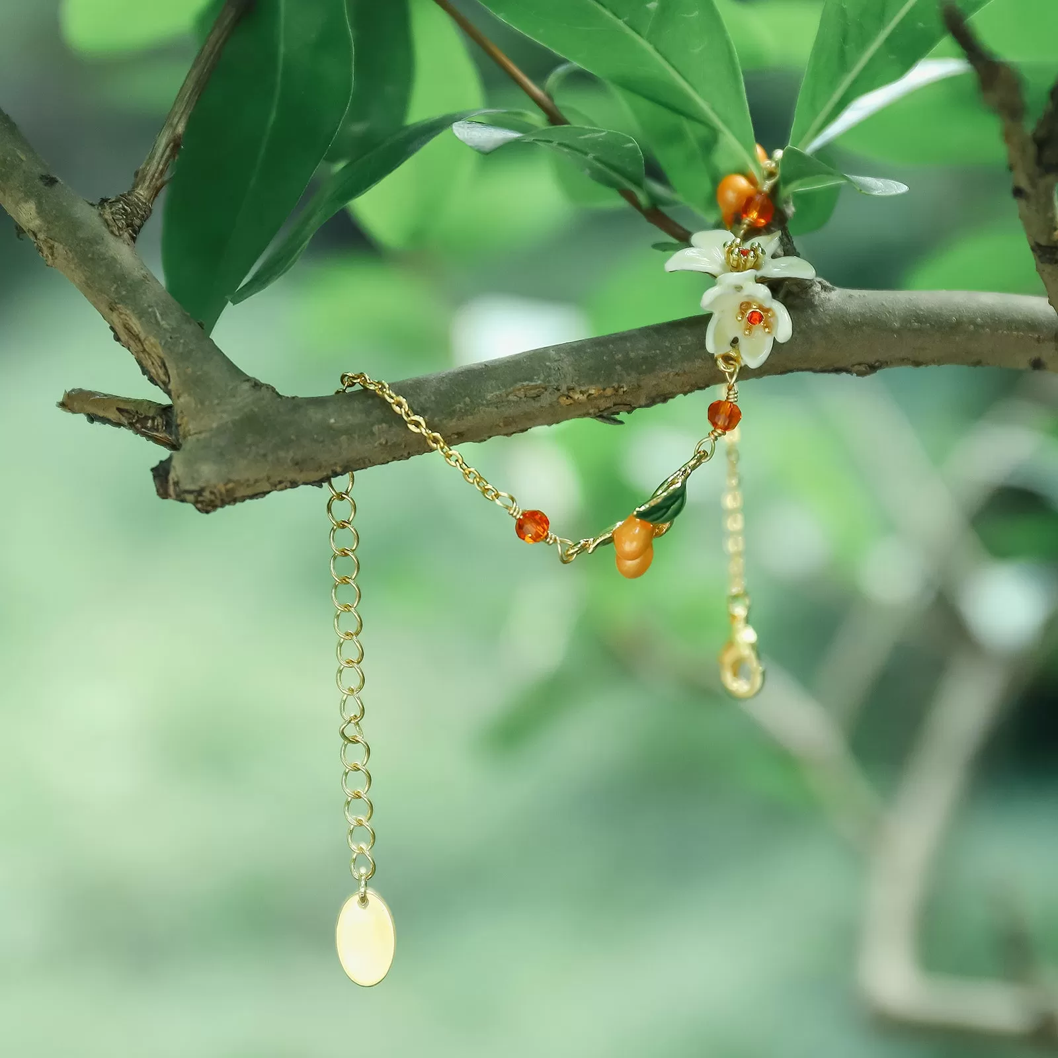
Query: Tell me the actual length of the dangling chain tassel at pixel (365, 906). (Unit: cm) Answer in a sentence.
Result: The object referred to as the dangling chain tassel at pixel (365, 906) is roughly 5.2 centimetres long.
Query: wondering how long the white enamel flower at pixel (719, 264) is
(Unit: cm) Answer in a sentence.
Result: End to end, the white enamel flower at pixel (719, 264) spans about 1.3 centimetres.
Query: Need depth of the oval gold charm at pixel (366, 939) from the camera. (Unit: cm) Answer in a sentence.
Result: From the lens, the oval gold charm at pixel (366, 939) is about 17.2 centimetres away.
